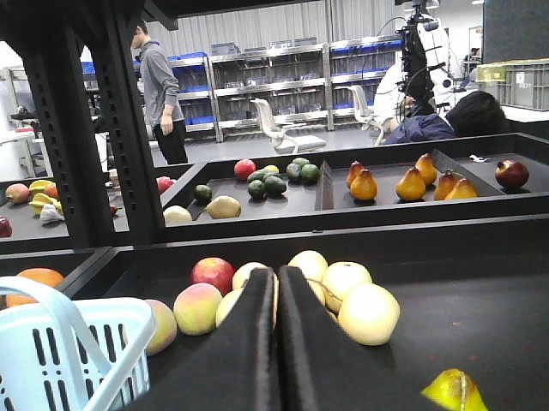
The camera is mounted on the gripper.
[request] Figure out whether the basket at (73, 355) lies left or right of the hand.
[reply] left
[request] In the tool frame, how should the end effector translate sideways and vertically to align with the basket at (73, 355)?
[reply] left: 140 mm / down: 146 mm
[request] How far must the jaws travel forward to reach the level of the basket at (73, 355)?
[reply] 142 mm
